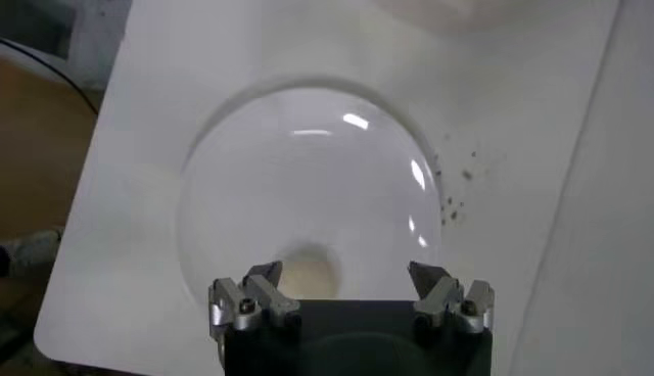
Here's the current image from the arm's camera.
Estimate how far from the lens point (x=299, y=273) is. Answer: About 0.393 m.
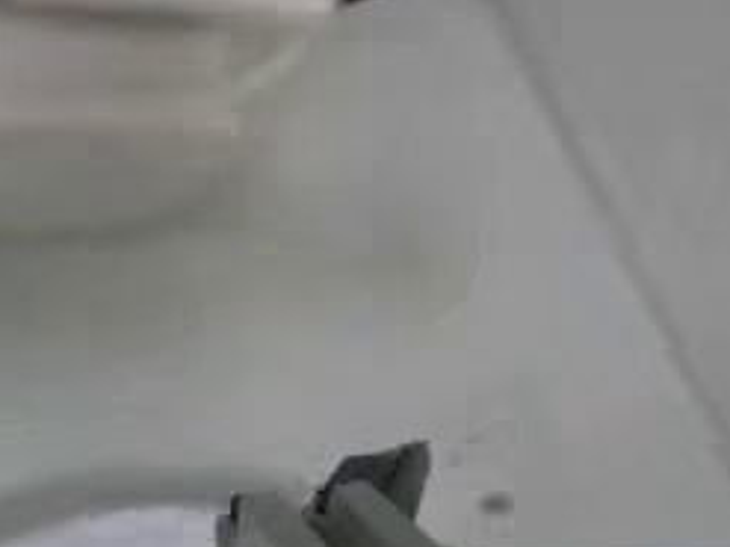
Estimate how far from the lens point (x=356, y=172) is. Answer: About 0.476 m.
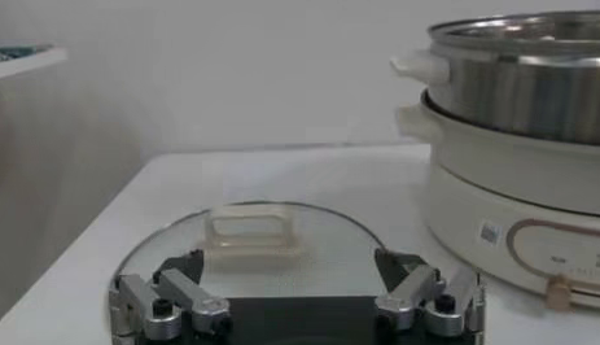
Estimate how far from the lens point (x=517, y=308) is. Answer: About 0.383 m.
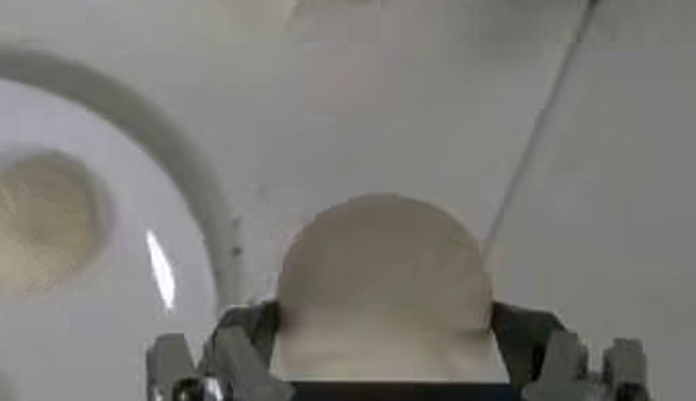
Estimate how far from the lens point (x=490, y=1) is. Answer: About 0.551 m.
